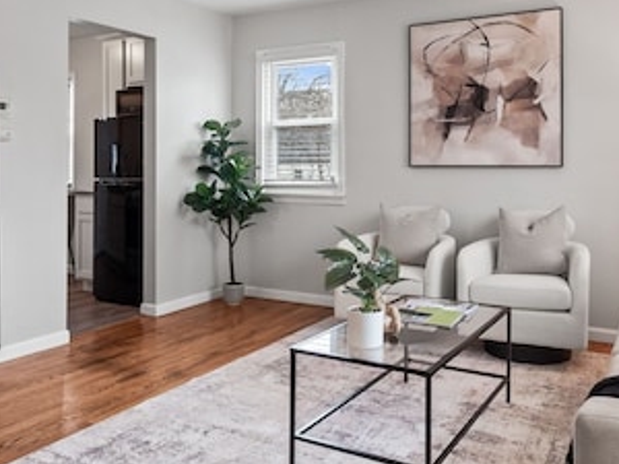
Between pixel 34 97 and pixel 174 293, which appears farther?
pixel 174 293

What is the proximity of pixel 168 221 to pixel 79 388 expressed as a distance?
1945mm

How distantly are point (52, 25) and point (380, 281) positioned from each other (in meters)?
2.87

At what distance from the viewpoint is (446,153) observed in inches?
187

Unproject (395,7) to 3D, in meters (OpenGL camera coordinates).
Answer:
(0.69, 1.82, -4.89)

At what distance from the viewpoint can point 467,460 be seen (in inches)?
101

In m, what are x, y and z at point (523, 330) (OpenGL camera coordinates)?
(1.25, -0.56, -3.71)

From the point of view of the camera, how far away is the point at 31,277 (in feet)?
13.3

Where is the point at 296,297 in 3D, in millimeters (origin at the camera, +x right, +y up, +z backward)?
(-118, -564, -5602)

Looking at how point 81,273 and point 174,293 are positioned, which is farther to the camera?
point 81,273

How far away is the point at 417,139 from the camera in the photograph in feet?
16.0

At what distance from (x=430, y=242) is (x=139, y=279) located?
2.44 meters

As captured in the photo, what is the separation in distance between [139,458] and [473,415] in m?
1.39

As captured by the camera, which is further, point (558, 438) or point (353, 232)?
point (353, 232)

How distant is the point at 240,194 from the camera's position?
535 centimetres

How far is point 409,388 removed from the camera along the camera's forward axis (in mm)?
3331

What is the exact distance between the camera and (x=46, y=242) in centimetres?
411

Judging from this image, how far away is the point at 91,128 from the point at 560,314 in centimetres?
474

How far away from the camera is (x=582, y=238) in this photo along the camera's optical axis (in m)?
4.39

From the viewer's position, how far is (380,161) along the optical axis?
5100 mm

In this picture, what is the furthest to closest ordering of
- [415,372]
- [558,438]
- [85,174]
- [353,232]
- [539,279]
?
1. [85,174]
2. [353,232]
3. [539,279]
4. [558,438]
5. [415,372]

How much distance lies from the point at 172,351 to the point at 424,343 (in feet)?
6.68

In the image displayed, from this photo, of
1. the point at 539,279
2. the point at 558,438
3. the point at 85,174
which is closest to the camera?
the point at 558,438
